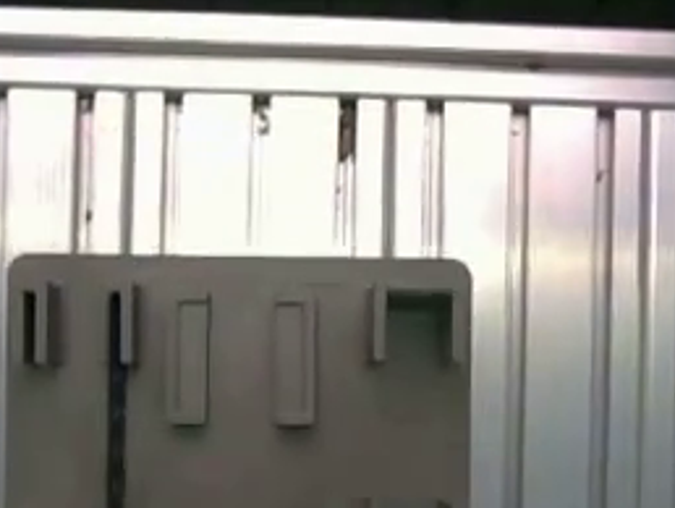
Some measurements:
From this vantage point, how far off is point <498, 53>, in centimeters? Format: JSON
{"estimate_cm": 49.6}

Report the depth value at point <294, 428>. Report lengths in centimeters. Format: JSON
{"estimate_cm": 45.7}

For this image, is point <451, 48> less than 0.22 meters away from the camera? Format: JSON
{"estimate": false}

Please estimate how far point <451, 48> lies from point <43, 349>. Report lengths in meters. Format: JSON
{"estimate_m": 0.228}

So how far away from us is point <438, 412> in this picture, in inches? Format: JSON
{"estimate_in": 18.2}

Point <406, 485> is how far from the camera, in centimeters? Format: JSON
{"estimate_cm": 45.5}

